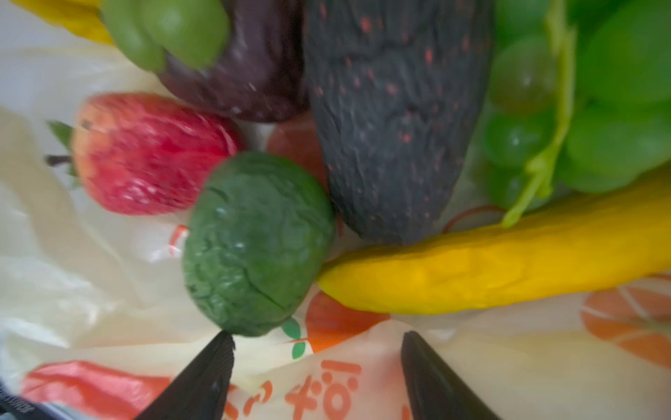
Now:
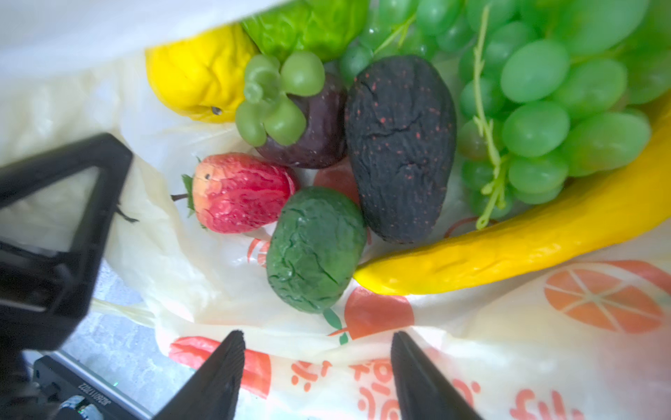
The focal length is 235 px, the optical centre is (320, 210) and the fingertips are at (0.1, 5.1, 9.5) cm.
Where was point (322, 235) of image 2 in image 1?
[254, 238]
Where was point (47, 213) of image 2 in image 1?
out of view
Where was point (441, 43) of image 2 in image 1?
out of view
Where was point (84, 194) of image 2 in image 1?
out of view
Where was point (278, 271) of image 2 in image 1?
[192, 282]
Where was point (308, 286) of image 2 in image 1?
[235, 309]
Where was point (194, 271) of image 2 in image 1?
[68, 276]
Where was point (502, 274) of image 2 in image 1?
[528, 295]
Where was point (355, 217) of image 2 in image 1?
[316, 207]
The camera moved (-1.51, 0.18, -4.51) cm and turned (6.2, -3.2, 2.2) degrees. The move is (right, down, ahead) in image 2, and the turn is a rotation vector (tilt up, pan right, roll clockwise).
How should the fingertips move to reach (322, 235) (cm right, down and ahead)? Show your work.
Match in image 1: (254, 238)
Lens distortion: small
Corrected for the turn = (254, 238) rotated by (-6.2, 3.2, -2.2) degrees = (268, 266)
Shift in x = 268 − 322 = -54 px
Pixels from centre = 268 − 320 = -52 px
Depth = (focal length × move right − pixels from centre × move ahead) / shift = (235 × (-1.51) − (-52) × (-4.51)) / (-54) = (-354.85 − 234.52) / (-54) = -589.37 / (-54) = 10.9 cm
Right of the camera = (x − centre x) × depth / focal length = (322 − 320) × 10.9 / 235 = 0.1 cm
Down from the camera = (y − centre y) × depth / focal length = (235 − 210) × 10.9 / 235 = 1.2 cm
Offset = (right, down, depth) − fingertips = (0.1, 1.2, 10.9) − (0.1, 5.1, 9.5) = (0.0, -3.9, 1.4) cm
Is that point where the fingertips would close? no
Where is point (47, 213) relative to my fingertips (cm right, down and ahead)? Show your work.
Match in image 1: out of view, so can't triangulate
Estimated depth ≈ 10.3 cm
Right of the camera = (x − centre x) × depth / focal length = (47 − 320) × 10.3 / 235 = -12.0 cm
Down from the camera = (y − centre y) × depth / focal length = (213 − 210) × 10.3 / 235 = 0.1 cm
Offset = (right, down, depth) − fingertips = (-12.0, 0.1, 10.3) − (0.1, 5.1, 9.5) = (-12.1, -5.0, 0.8) cm
Is that point where the fingertips would close? no
